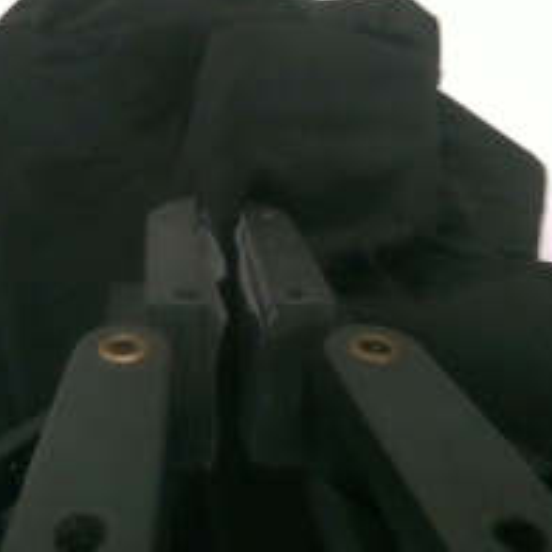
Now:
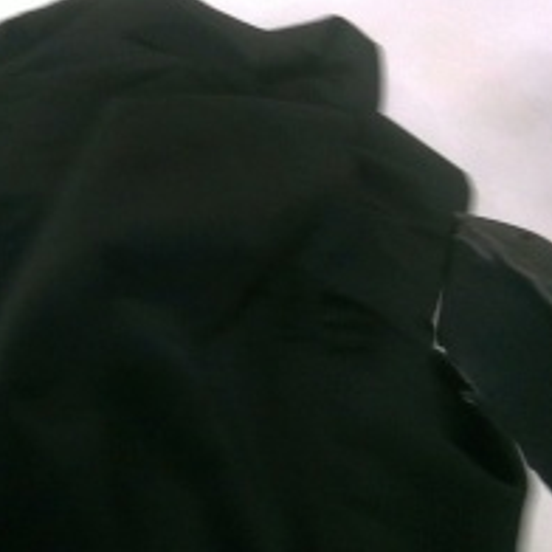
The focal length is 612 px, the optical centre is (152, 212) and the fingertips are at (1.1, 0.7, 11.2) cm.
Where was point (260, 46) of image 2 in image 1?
[322, 13]
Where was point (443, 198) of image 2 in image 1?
[514, 172]
